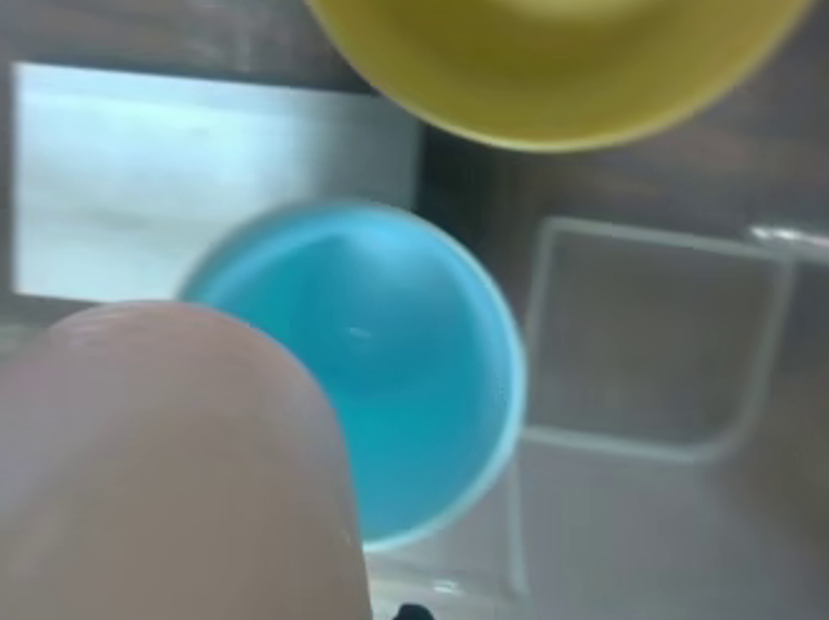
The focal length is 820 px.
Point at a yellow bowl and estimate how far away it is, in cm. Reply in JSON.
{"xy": [540, 54], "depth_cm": 21.4}
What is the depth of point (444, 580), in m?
0.284
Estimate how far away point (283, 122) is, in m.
0.244
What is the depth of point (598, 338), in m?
0.258
